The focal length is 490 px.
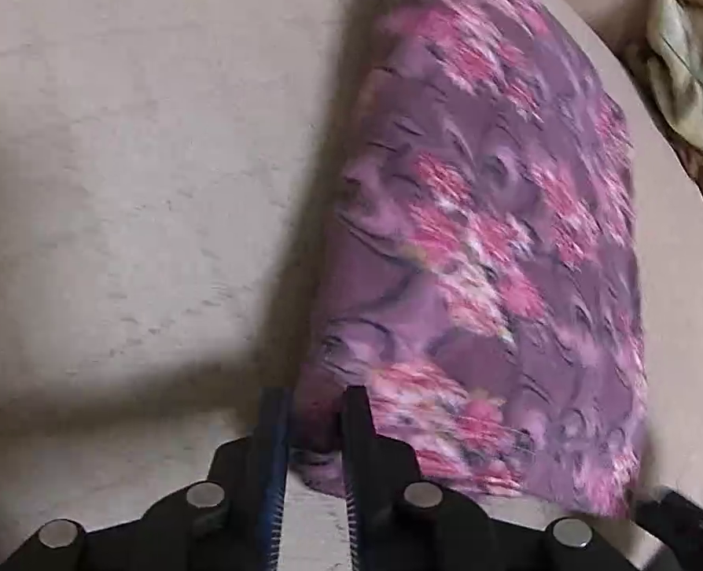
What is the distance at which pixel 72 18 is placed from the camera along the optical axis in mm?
140

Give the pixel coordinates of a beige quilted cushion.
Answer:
(6,99)

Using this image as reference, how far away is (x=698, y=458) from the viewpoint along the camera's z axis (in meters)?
0.356

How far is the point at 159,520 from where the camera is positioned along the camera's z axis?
0.065 m

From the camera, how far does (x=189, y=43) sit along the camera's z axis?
16.9cm

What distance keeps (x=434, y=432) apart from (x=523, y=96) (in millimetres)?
168

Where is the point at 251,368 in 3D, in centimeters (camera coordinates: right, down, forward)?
(-3.1, 2.6, 14.8)

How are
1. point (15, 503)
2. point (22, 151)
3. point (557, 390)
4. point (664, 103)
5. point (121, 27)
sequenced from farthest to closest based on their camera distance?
point (664, 103)
point (557, 390)
point (121, 27)
point (22, 151)
point (15, 503)

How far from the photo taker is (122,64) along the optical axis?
0.490 feet

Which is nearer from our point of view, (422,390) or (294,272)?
(422,390)

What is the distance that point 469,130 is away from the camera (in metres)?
0.186

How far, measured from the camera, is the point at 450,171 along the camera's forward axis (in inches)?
6.84

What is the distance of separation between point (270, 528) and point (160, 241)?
0.333 feet

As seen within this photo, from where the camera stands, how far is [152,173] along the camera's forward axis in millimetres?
147

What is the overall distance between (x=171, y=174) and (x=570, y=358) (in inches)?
6.93

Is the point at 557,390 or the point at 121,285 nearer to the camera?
the point at 121,285

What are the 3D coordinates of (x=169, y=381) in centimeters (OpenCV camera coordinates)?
(-5.3, 2.9, 13.3)

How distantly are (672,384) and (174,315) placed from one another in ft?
1.319
